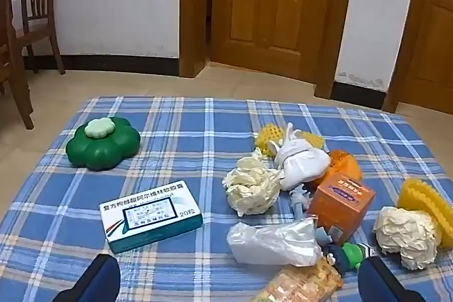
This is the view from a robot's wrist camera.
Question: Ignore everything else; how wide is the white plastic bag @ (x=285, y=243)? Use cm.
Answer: approx. 3.1 centimeters

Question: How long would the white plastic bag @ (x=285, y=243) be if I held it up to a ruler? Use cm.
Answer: approx. 6.6 centimeters

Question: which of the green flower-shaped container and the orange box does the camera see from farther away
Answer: the green flower-shaped container

